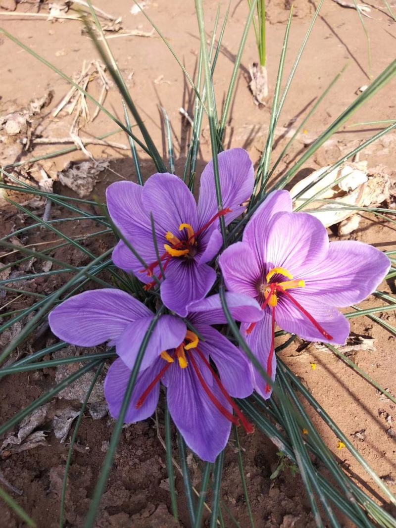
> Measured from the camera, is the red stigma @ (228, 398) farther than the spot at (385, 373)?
No
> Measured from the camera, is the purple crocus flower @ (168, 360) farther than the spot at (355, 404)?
No
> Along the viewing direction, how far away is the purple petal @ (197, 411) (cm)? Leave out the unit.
16.6
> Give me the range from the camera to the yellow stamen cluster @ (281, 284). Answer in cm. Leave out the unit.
17.2
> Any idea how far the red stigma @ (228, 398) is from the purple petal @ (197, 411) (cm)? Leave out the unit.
1.6
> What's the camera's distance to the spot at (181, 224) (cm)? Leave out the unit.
19.1
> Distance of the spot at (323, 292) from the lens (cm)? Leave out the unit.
17.6
